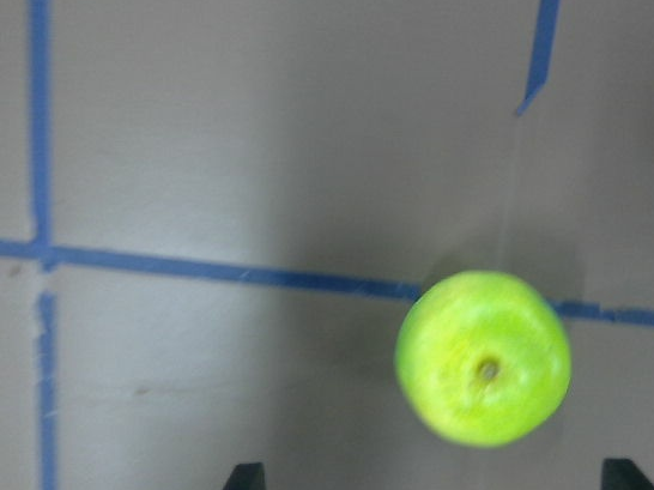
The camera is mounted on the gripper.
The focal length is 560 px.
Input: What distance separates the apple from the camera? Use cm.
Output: From where the picture was taken, the apple is about 23.7 cm away.
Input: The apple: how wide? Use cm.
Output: The breadth of the apple is about 7.6 cm.
